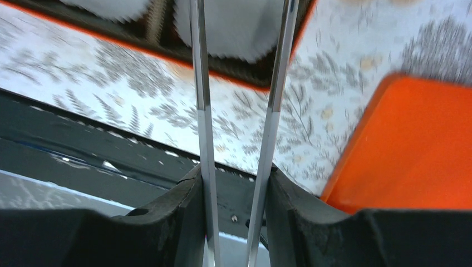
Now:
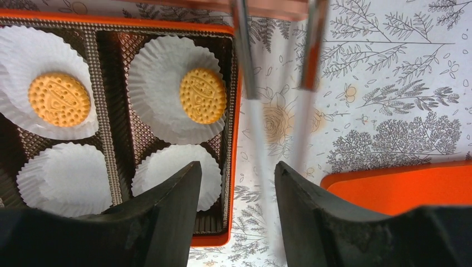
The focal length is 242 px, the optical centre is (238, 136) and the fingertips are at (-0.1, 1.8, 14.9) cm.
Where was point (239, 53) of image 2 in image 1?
out of view
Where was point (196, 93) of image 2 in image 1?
out of view
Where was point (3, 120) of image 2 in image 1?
out of view
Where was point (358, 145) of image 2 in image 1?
[446, 40]
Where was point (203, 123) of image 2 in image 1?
out of view
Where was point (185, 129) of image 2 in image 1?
out of view
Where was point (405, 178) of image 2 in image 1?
out of view
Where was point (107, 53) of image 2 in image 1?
out of view
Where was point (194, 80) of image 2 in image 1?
out of view
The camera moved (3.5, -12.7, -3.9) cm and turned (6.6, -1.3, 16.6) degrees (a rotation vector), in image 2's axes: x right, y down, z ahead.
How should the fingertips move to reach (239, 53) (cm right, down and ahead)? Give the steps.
Match in image 1: out of view, so can't triangulate
Depth ~ 16.9 cm
Right of the camera = (x - centre x) * depth / focal length = (239 - 238) * 16.9 / 242 = 0.1 cm
Down from the camera = (y - centre y) * depth / focal length = (53 - 136) * 16.9 / 242 = -5.8 cm
From the fingertips = (right, down, depth) - fingertips = (0.1, -5.8, 16.9) - (-0.1, 1.8, 14.9) = (0.2, -7.6, 2.0) cm
Would closing now pinch that exact spot? no
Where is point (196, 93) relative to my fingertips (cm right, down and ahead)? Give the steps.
Match in image 1: out of view, so can't triangulate
Depth ~ 20.6 cm
Right of the camera = (x - centre x) * depth / focal length = (196 - 238) * 20.6 / 242 = -3.6 cm
Down from the camera = (y - centre y) * depth / focal length = (93 - 136) * 20.6 / 242 = -3.7 cm
From the fingertips = (right, down, depth) - fingertips = (-3.6, -3.7, 20.6) - (-0.1, 1.8, 14.9) = (-3.5, -5.5, 5.7) cm
Would closing now pinch that exact spot? no
